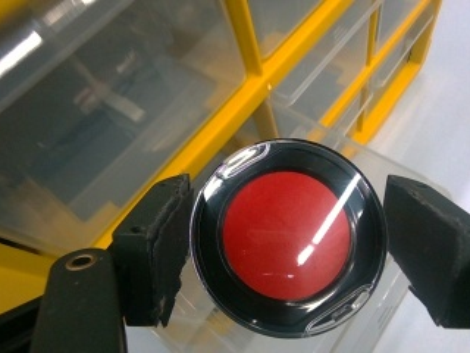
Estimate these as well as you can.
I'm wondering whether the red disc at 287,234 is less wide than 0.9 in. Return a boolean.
False
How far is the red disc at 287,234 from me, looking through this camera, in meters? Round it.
About 0.08 m from the camera.
